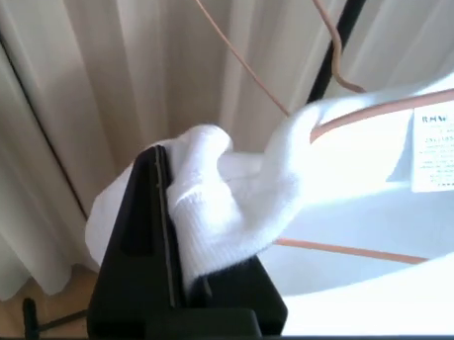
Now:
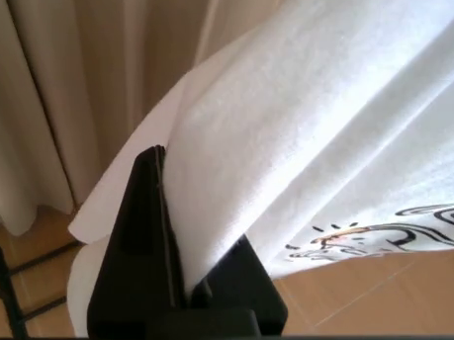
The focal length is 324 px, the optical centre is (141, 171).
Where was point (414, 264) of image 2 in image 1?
out of view
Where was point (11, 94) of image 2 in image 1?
[36, 165]
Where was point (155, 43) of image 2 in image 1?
[178, 116]
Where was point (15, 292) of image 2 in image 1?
out of view
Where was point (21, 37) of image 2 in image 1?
[42, 118]
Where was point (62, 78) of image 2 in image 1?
[84, 151]
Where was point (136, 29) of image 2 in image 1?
[155, 104]
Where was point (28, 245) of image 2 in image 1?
[58, 303]
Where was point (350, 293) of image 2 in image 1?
out of view
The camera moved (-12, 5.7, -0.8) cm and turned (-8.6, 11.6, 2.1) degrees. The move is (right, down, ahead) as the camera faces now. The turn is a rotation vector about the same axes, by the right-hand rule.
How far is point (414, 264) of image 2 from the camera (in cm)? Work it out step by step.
Match in image 1: out of view, so can't triangulate
Estimated depth ≈ 123.8 cm
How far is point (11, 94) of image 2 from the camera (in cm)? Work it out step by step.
Match in image 1: (36, 165)
Lens distortion: small
Corrected for the turn = (36, 165) rotated by (8.6, -11.6, -2.1) degrees = (-46, 118)
Disparity in x = -46 − 11 = -57 px
Pixels from centre = -46 − 141 = -187 px
Depth = (focal length × move right − pixels from centre × move ahead) / disparity = (324 × (-12) − (-187) × (-0.8)) / (-57) = (-3888 − 149.6) / (-57) = -4037.6 / (-57) = 70.8 cm
